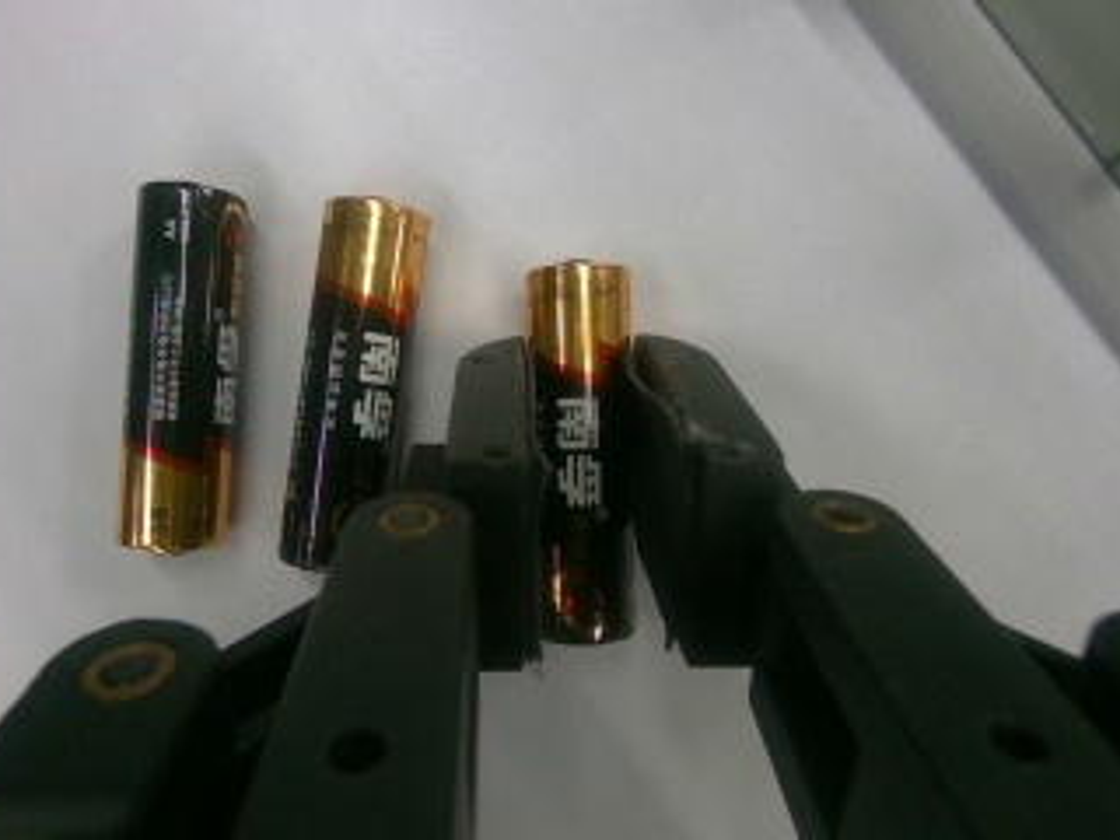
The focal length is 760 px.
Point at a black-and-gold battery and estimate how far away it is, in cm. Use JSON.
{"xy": [579, 288], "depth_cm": 9.0}
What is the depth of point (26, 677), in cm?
11.5
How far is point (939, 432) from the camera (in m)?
0.108
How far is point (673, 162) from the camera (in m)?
0.109
